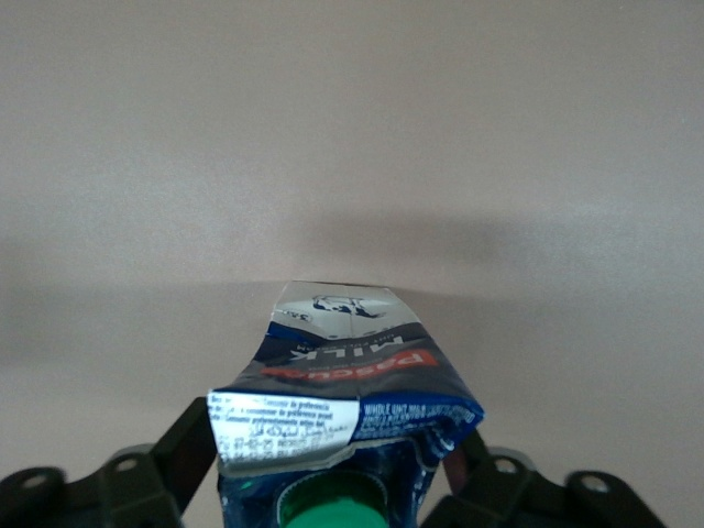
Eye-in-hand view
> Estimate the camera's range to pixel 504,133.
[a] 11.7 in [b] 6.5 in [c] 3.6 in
[a]
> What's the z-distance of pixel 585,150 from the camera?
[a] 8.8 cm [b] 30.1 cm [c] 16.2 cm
[b]
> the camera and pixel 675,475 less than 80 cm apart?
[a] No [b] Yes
[b]
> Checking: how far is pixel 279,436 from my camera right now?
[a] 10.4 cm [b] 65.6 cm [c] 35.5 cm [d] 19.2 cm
[a]
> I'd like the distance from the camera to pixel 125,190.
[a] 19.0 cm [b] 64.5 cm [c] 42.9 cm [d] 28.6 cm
[d]
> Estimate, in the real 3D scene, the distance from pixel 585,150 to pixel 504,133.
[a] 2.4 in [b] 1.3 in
[a]
